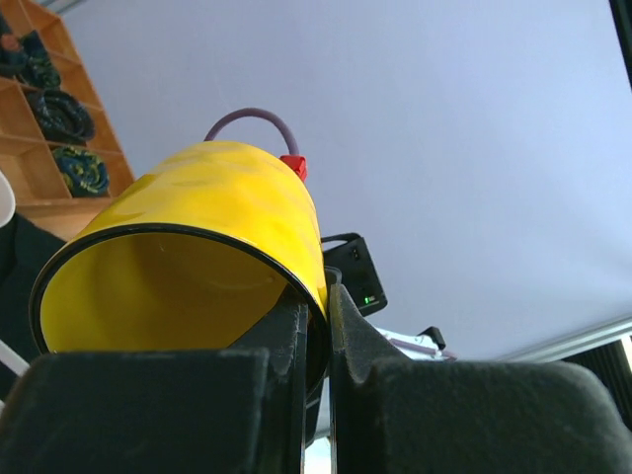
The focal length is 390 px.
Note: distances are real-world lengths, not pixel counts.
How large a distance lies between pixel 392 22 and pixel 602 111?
1.389ft

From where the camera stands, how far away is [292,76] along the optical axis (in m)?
0.73

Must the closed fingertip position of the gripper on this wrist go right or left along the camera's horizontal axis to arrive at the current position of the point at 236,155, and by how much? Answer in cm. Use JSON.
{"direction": "left", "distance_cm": 3.2}

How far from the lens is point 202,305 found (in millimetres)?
168

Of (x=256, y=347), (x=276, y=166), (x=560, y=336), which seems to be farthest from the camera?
(x=560, y=336)

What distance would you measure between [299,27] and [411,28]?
0.672 feet

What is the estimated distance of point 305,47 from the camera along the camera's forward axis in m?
0.72

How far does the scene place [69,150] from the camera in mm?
542

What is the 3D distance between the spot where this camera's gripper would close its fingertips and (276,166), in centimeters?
5.2

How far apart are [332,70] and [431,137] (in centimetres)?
22.7

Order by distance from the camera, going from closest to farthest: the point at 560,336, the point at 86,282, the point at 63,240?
1. the point at 86,282
2. the point at 63,240
3. the point at 560,336

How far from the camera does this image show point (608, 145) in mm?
720

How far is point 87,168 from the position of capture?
1.840 feet

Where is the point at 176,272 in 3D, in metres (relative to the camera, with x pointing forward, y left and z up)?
(0.170, 0.064, -0.014)

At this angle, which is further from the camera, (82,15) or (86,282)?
(82,15)

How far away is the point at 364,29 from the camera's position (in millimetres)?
703

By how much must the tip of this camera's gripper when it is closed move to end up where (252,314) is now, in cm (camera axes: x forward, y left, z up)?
(1.9, 3.0, -1.4)

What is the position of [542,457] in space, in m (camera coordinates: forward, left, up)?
(0.029, -0.017, -0.017)

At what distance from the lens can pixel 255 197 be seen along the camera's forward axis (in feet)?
0.41

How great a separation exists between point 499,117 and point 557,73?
0.406 feet

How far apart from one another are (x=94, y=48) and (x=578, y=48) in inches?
35.73

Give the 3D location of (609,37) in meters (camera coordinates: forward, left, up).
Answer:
(0.679, -0.512, 0.362)

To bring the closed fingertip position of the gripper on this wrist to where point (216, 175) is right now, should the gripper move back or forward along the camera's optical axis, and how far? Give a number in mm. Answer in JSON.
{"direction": "back", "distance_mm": 22}

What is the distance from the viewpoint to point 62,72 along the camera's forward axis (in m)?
0.66

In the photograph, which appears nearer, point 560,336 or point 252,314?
point 252,314

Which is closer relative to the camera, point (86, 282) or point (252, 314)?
point (86, 282)

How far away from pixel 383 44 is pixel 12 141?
0.60 m
